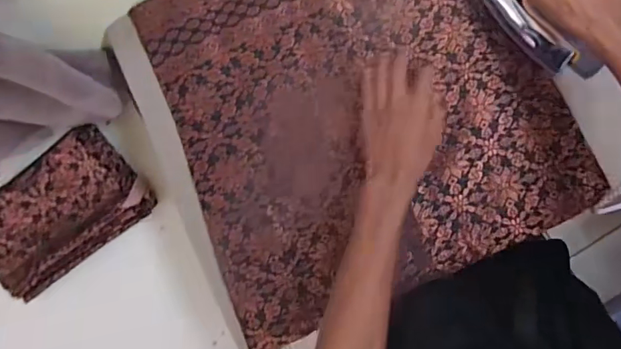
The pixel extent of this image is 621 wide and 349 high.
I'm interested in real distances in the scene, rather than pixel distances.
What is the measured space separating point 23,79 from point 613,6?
652 mm

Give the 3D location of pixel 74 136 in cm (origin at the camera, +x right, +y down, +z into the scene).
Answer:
(-37.0, -6.5, 83.7)

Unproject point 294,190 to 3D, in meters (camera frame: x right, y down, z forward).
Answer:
(-0.018, 0.019, 0.654)

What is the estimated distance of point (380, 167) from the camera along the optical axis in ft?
1.800

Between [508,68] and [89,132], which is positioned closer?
[508,68]

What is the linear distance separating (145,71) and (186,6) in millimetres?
109

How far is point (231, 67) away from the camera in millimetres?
679

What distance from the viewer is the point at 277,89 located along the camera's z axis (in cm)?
66.3

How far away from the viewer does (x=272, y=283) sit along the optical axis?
0.648m

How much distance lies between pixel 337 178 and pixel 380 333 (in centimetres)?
22.0

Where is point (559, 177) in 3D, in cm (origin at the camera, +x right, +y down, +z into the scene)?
(31.0, 0.5, 58.5)

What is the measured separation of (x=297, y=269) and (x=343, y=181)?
0.124m

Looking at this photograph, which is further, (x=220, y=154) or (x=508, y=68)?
(x=220, y=154)

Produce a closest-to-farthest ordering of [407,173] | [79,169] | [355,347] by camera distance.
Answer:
[355,347] < [407,173] < [79,169]

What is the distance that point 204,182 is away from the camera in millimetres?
680

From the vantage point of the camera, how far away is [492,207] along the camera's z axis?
600 millimetres

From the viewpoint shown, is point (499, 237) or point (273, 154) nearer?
point (499, 237)

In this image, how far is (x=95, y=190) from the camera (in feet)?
2.757

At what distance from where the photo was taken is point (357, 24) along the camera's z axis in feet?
2.103

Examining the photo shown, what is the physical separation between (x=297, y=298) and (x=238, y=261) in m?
0.087

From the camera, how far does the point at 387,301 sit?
491mm

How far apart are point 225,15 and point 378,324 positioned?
1.464 feet

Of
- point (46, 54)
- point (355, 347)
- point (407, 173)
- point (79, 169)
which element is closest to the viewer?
point (355, 347)
